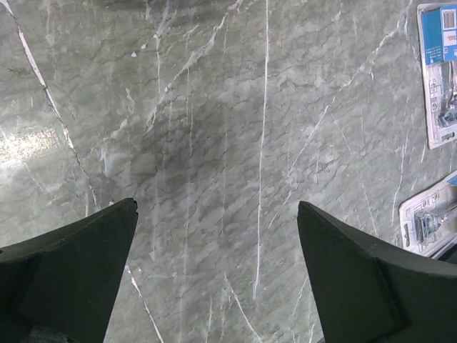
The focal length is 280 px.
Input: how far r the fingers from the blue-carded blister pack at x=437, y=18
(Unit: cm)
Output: roughly 41.3 centimetres
